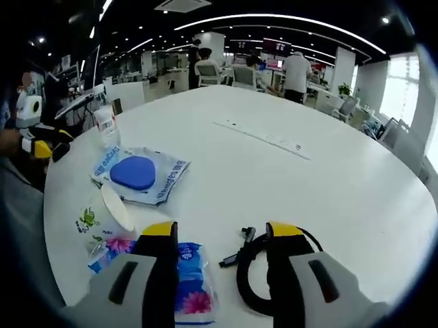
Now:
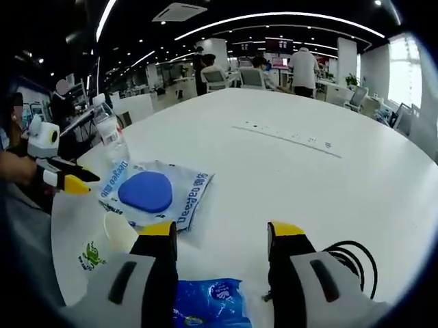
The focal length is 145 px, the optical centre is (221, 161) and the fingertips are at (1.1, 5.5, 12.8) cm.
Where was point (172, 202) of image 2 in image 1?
[154, 182]
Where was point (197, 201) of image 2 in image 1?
[174, 182]
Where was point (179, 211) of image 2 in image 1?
[159, 189]
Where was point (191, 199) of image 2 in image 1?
[170, 180]
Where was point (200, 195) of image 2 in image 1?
[177, 177]
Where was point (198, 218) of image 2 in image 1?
[174, 195]
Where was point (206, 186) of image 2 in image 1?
[183, 171]
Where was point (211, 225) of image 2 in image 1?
[183, 201]
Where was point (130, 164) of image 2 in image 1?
[121, 149]
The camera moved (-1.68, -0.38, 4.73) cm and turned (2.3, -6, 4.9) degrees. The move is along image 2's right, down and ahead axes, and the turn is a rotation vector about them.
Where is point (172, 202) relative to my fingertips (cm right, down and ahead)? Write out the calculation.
In image 1: (154, 182)
Lens distortion: too large to triangulate
Depth by eye ~ 18.6 cm
Right of the camera ~ -6.9 cm
Down from the camera ~ 5.8 cm
Offset = (right, down, depth) - fingertips = (-6.9, 5.8, 18.6) - (1.1, 5.5, 12.8) = (-8.0, 0.3, 5.8) cm
Between the fingers? no
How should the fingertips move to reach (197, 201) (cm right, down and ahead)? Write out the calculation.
In image 1: (174, 182)
Lens distortion: too large to triangulate
Depth by eye ~ 17.3 cm
Right of the camera ~ -3.0 cm
Down from the camera ~ 5.1 cm
Offset = (right, down, depth) - fingertips = (-3.0, 5.1, 17.3) - (1.1, 5.5, 12.8) = (-4.1, -0.4, 4.5) cm
Between the fingers? no
